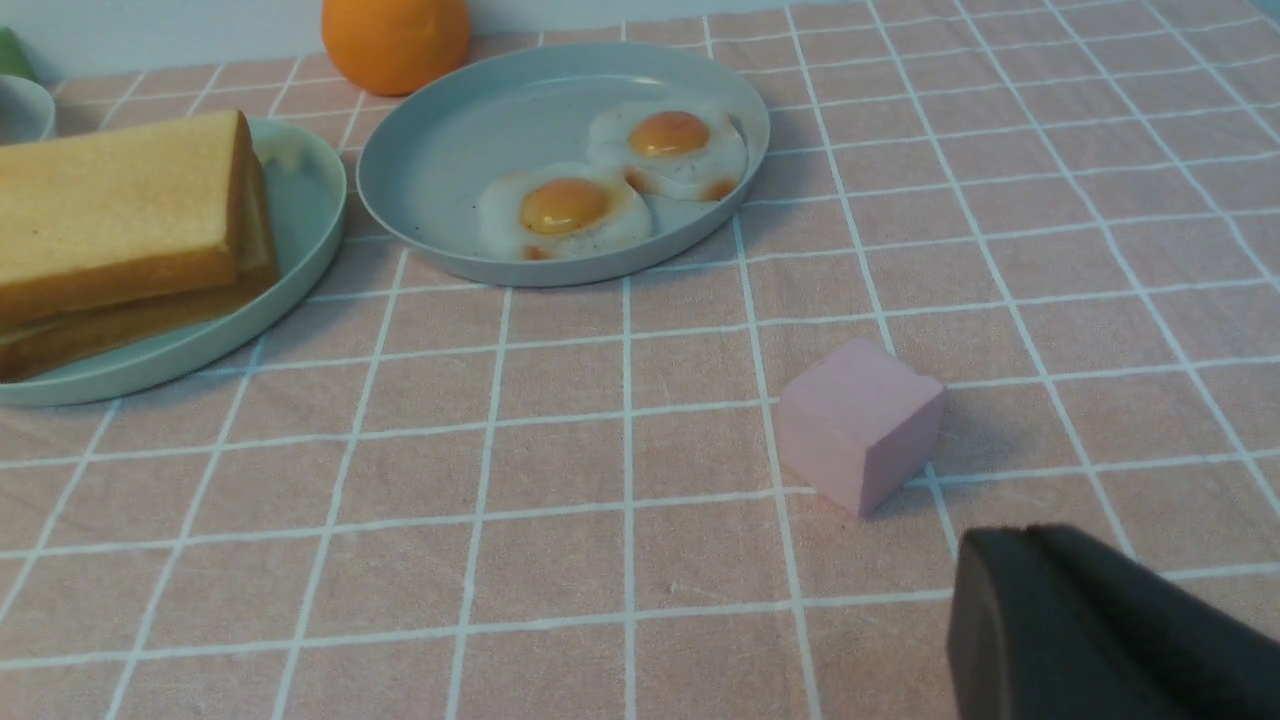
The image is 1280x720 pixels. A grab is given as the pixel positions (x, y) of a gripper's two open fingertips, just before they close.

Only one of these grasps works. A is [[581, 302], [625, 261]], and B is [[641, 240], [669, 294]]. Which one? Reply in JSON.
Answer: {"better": "B", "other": "slips"}

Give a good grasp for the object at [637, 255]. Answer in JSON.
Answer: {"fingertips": [[569, 245], [679, 309]]}

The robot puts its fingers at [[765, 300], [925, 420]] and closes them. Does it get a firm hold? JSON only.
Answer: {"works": false, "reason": "finger_hits_object"}

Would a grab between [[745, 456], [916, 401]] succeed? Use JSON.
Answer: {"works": true}

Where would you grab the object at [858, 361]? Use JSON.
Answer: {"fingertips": [[759, 490], [953, 418]]}

